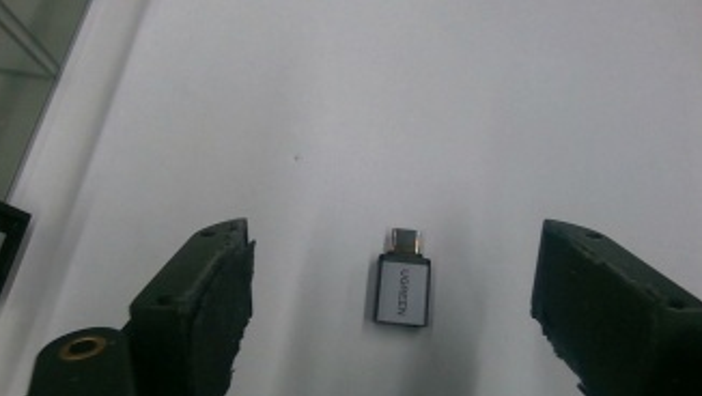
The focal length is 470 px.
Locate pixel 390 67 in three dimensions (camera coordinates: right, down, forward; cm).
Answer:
(1.3, -4.3, 15.5)

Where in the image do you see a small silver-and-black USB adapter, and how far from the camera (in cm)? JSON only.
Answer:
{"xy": [403, 287], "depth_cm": 12.4}

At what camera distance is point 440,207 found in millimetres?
140

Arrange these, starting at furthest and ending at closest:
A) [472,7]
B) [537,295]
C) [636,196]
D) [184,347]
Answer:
[472,7] → [636,196] → [537,295] → [184,347]

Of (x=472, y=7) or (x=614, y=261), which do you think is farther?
(x=472, y=7)

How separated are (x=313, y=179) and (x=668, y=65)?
12.6 cm

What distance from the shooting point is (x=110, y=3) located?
6.34 inches

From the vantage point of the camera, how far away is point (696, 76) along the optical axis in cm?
15.8

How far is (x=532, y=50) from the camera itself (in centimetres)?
15.9

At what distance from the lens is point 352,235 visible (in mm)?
137

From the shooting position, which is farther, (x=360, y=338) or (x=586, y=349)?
(x=360, y=338)

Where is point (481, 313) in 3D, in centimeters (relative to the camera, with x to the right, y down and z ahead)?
(3.7, 3.3, 13.0)

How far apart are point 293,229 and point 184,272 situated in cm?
6.2

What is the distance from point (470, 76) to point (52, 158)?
13.3 centimetres

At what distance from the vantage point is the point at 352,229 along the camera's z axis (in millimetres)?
137

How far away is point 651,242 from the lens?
0.139 m

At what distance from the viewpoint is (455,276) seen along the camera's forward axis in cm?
13.4

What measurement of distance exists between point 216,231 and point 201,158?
0.191 ft
